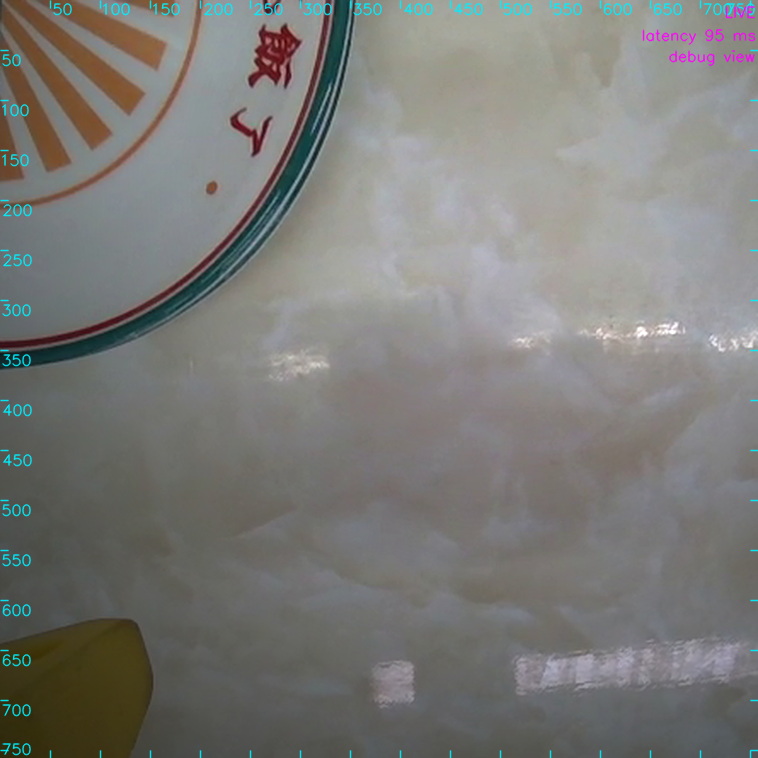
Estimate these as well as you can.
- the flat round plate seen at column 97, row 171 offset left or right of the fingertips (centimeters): 10.5 left
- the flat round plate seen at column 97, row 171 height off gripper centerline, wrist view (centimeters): 5.2 up
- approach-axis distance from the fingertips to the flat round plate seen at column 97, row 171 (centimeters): 12.2
